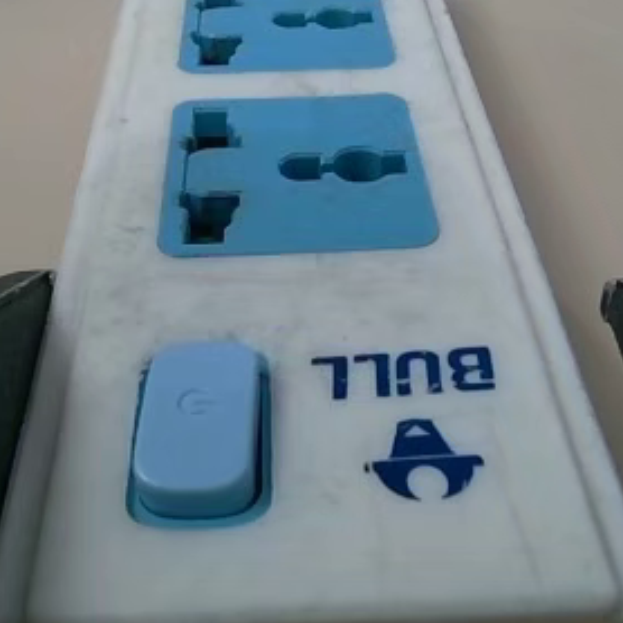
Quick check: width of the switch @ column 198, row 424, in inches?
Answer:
0.4 in
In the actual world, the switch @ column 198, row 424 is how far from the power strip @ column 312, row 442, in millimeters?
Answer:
11 mm
